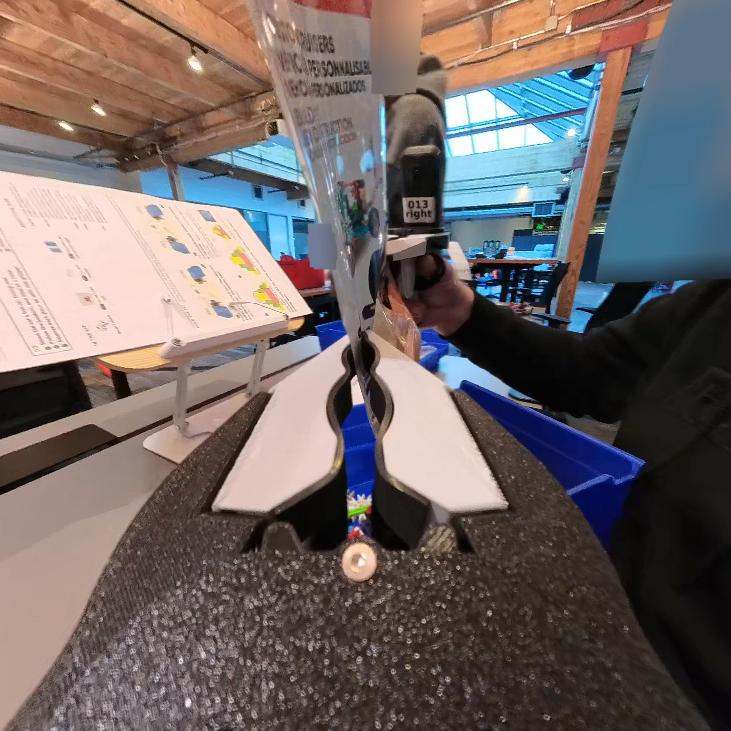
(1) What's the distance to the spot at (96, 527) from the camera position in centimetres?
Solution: Roughly 33.1 cm
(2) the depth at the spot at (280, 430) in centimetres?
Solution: Roughly 8.1 cm
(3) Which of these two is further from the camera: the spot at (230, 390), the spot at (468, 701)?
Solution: The spot at (230, 390)
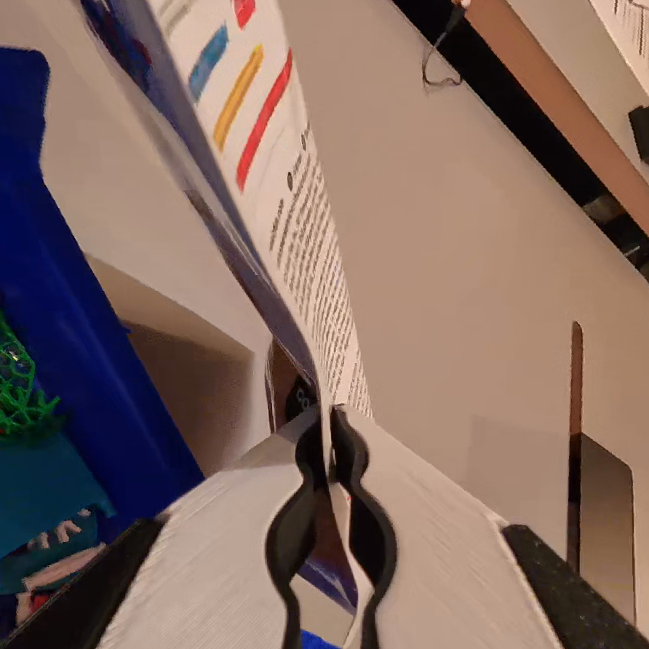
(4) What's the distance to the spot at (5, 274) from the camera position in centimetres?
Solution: Roughly 23.8 cm
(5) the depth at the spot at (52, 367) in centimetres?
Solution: Roughly 24.2 cm
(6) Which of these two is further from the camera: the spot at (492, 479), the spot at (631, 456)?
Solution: The spot at (631, 456)
